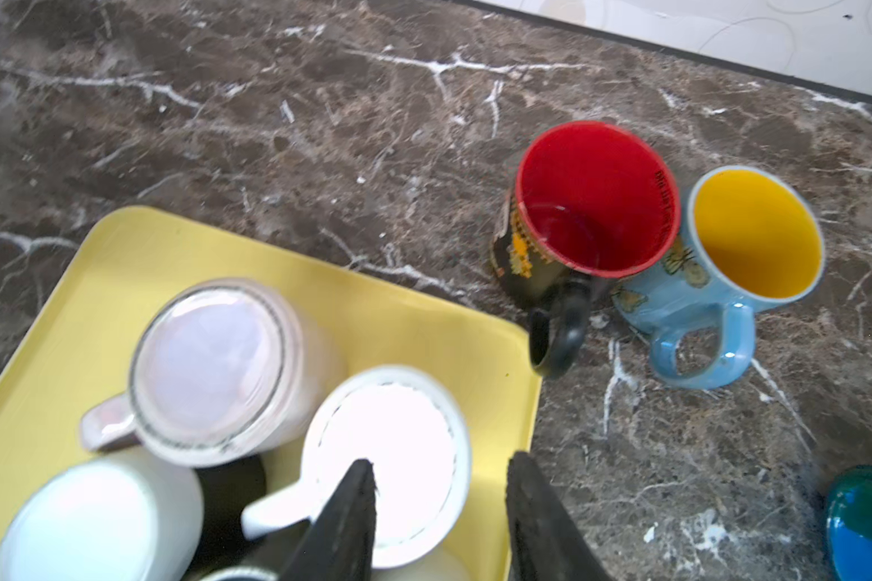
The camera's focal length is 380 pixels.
Which direction, left or right, would the blue mug near (740, 264) need to go to end up on the other side of the red-lined mug near (590, 215) as seen by the camera? left
Which direction, left or right, is a sideways-moving arm going if it passes over the blue mug near (740, 264) before the red-lined mug near (590, 215)? left
Would it be wrong to say the part of the yellow tray near (145, 255) is in the left half of the picture? no
